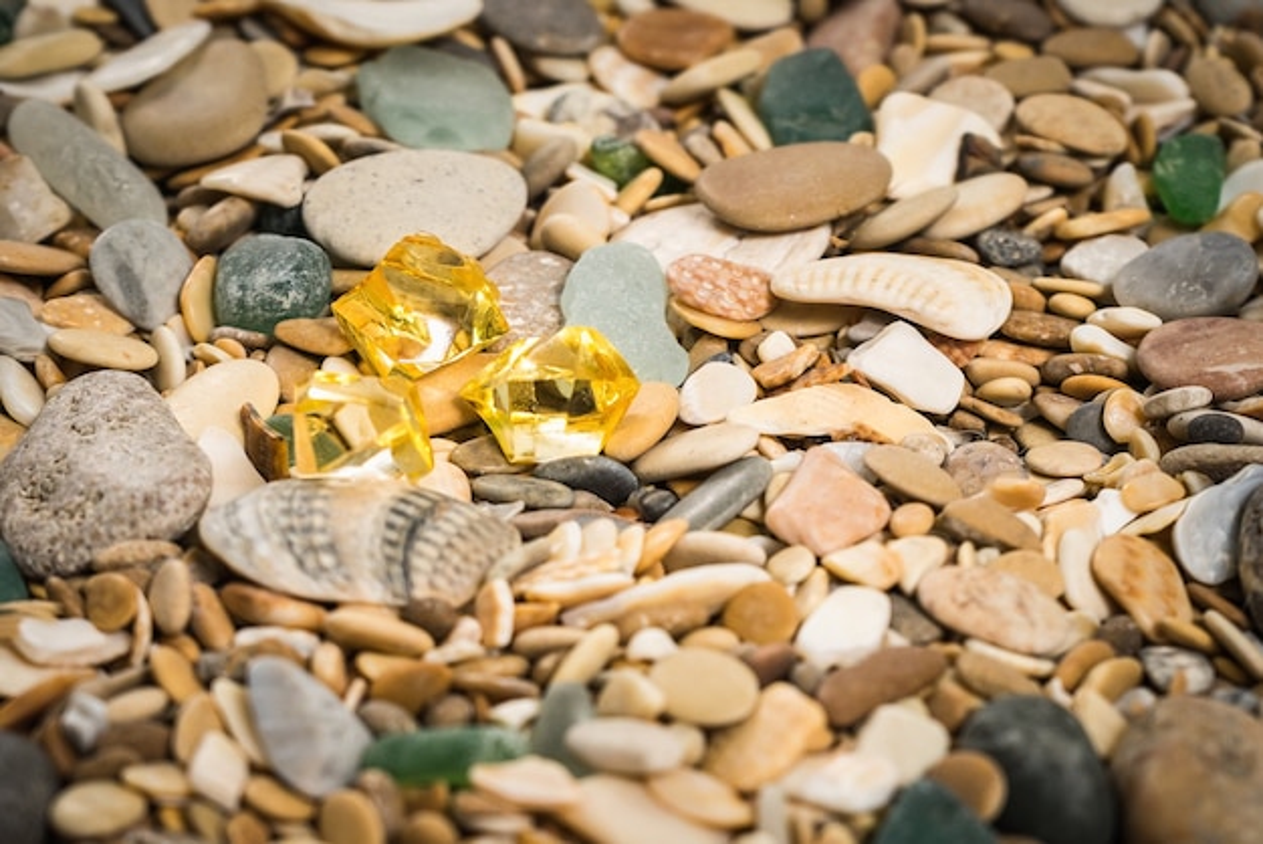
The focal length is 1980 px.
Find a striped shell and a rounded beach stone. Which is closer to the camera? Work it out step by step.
Striped shell: pixel (358, 540), depth ≈ 24.6 cm
Rounded beach stone: pixel (414, 202), depth ≈ 29.9 cm
Comparison: 24.6 < 29.9
Answer: striped shell
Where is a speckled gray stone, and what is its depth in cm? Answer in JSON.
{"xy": [140, 271], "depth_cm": 28.8}
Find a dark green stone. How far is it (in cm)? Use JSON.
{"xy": [442, 754], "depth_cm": 22.5}
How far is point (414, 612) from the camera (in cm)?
24.4
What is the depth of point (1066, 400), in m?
0.283
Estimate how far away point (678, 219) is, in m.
0.310
